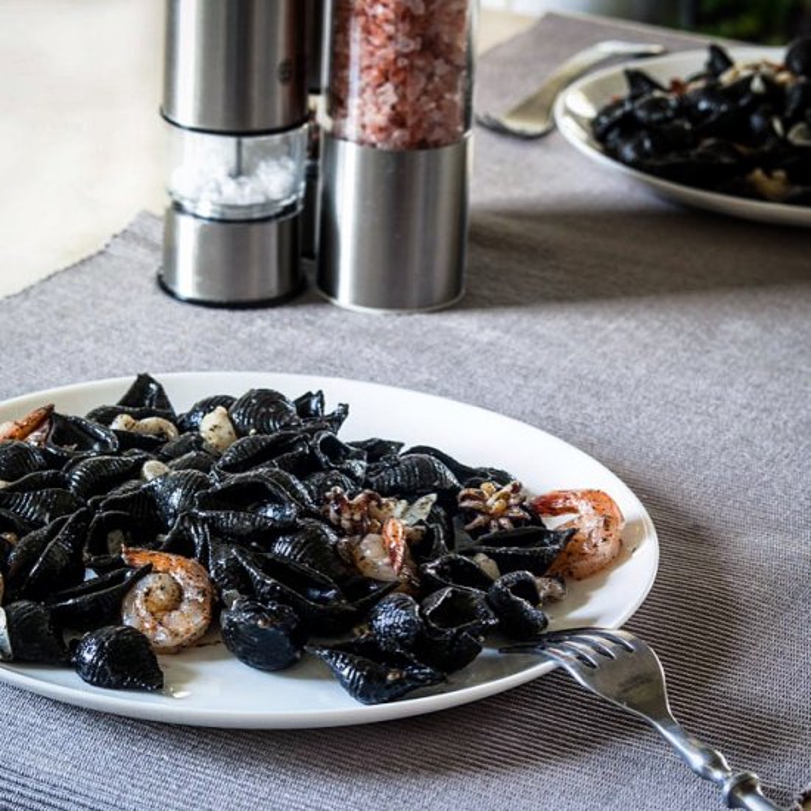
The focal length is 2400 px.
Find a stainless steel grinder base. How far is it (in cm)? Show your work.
Position in the image: (392, 226)
Edges: (390, 310), (395, 152)
Size in the image = sqrt((395 - 390)^2 + (310 - 152)^2) = 158 px
Real size ≈ 7.6 cm
Depth = focal length * real size / size in the image = 2400 * 7.6 / 158 = 115.4 cm
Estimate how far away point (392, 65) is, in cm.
110.4
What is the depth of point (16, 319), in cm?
111.6
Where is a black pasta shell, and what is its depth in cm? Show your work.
Position in the image: (375, 671)
Edges: (307, 649), (440, 681)
Size in the image = sqrt((440 - 307)^2 + (681 - 649)^2) = 137 px
Real size ≈ 4.4 cm
Depth = focal length * real size / size in the image = 2400 * 4.4 / 137 = 77.1 cm
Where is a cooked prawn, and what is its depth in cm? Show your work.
Position in the image: (168, 599)
Edges: (149, 550), (186, 646)
Size in the image = sqrt((186 - 149)^2 + (646 - 550)^2) = 103 px
Real size ≈ 3.4 cm
Depth = focal length * real size / size in the image = 2400 * 3.4 / 103 = 79.2 cm
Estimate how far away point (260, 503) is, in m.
0.836
